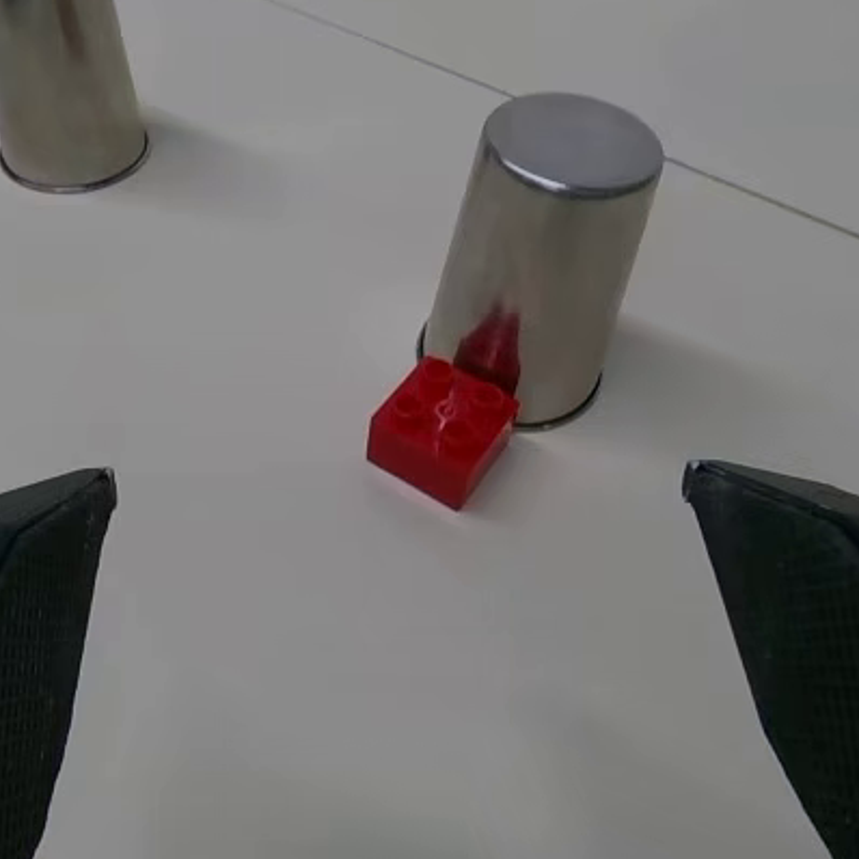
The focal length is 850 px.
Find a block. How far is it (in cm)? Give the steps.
Pixel: (441, 428)
Opposite edges: (390, 399), (495, 459)
Apparent span = √((495 - 390)² + (459 - 399)²) = 121 px
Actual span ≈ 3.0 cm
Depth = focal length · actual span / apparent span = 850 · 3.0 / 121 = 21.1 cm
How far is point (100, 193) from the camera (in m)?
0.305
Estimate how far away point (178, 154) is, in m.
0.319
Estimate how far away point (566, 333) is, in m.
0.215
